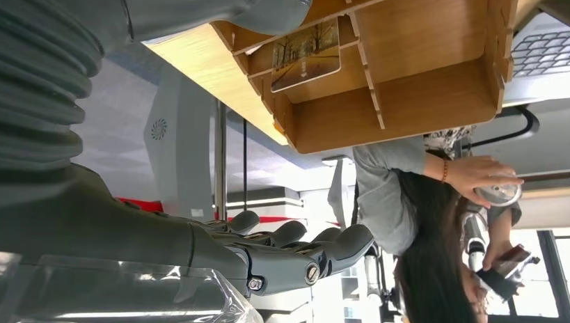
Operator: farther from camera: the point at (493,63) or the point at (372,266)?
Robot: the point at (372,266)
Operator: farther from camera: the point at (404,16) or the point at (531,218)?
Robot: the point at (531,218)
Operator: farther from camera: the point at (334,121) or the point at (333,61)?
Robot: the point at (334,121)
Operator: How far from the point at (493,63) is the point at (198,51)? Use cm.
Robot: ~31.0 centimeters
